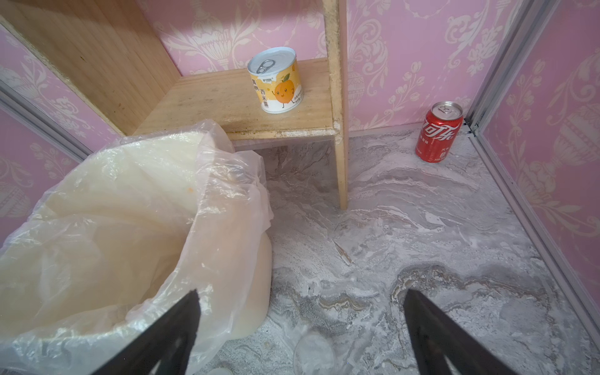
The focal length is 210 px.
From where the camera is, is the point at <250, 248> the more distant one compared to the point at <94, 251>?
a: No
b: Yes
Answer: a
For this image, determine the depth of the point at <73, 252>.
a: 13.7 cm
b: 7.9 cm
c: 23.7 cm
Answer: c
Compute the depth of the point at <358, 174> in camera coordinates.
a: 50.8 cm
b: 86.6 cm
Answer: a
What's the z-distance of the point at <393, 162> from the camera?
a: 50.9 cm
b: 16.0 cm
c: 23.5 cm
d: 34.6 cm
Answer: a
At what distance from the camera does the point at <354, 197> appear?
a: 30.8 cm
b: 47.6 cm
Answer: b
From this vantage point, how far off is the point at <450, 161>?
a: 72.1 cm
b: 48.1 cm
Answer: b
